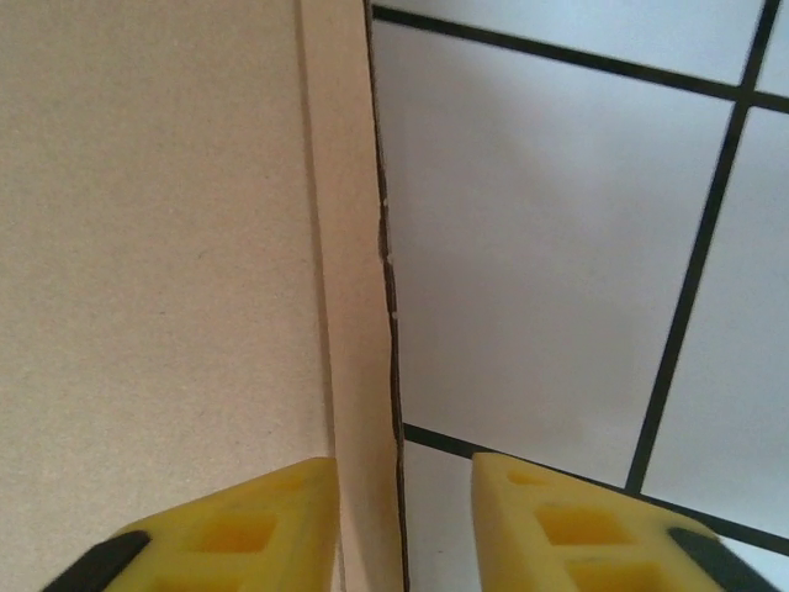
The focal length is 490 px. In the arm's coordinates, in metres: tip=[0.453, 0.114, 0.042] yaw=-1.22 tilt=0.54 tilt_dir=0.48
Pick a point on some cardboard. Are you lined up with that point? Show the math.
Cardboard: pixel (195, 339)
Where the gripper would land: (412, 447)
Error right in the picture ≈ -0.056 m
Error up in the picture ≈ 0.028 m
Picture right, in the arm's axes = (cos(yaw), sin(yaw)) = (cos(-1.22), sin(-1.22)) = (0.344, -0.939)
Picture up, in the arm's axes = (-sin(yaw), cos(yaw)) = (0.939, 0.344)
Move = error right × picture right + error up × picture up = -0.056 × (0.344, -0.939) + 0.028 × (0.939, 0.344) = (0.007, 0.062) m
Goal = tip + move = (0.453, 0.114) + (0.007, 0.062) = (0.460, 0.176) m
Distance to move = √(0.007² + 0.062²) = 0.062 m
Lined up (within 0.02 m)? 0.062 ≥ 0.02, so no
